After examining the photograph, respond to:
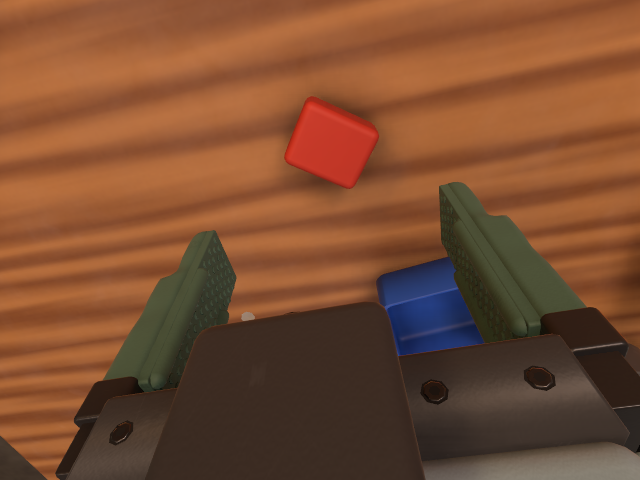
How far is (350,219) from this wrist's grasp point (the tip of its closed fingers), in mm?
176

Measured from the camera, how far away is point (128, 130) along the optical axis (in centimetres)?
29.5

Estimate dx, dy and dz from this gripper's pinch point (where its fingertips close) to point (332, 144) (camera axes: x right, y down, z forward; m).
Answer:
(0.005, -0.068, 0.106)

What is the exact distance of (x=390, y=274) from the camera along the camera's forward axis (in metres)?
0.352

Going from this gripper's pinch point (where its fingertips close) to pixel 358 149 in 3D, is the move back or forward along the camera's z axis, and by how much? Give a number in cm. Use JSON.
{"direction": "forward", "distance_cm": 10.7}

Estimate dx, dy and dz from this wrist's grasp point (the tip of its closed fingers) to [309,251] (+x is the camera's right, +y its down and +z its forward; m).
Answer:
(-0.014, 0.013, 0.191)

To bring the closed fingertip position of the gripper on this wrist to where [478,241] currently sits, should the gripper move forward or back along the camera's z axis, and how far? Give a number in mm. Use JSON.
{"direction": "back", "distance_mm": 47}

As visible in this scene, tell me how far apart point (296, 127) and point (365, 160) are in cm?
5.6

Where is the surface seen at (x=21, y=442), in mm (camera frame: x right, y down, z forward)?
(-424, 287, 512)

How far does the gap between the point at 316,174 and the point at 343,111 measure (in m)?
0.051

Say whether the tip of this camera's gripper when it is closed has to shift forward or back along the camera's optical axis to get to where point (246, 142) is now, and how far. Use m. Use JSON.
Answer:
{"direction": "forward", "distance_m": 0.140}

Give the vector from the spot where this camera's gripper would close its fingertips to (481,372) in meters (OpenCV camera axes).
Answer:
(0.025, 0.026, -0.093)

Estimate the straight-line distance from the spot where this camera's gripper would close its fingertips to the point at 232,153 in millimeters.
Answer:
179

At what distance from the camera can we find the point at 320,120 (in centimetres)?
25.6

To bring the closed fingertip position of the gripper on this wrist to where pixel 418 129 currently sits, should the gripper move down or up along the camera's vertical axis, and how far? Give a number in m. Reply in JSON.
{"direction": "up", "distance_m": 0.087}

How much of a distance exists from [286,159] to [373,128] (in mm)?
68

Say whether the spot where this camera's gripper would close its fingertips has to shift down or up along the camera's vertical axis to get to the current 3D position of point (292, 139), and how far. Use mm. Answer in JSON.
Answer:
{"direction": "up", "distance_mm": 72}

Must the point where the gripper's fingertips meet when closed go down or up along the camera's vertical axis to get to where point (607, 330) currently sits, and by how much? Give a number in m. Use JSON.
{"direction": "down", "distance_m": 0.021}

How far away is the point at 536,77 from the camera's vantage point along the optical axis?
0.271 meters

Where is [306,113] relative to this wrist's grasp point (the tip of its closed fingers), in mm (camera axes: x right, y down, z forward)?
(-14, -87, 96)
